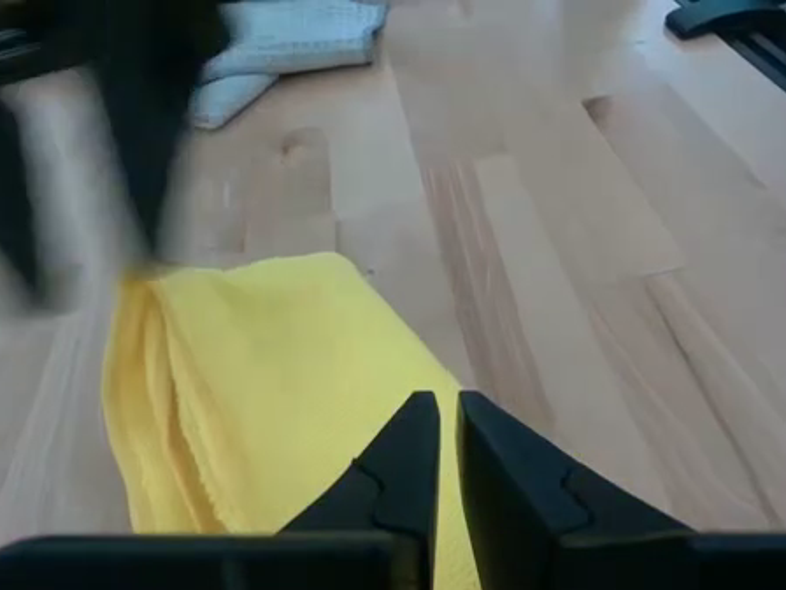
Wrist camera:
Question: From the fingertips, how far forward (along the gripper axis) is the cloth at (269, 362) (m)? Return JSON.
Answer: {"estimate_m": 0.087}

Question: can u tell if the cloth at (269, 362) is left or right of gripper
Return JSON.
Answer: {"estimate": "left"}

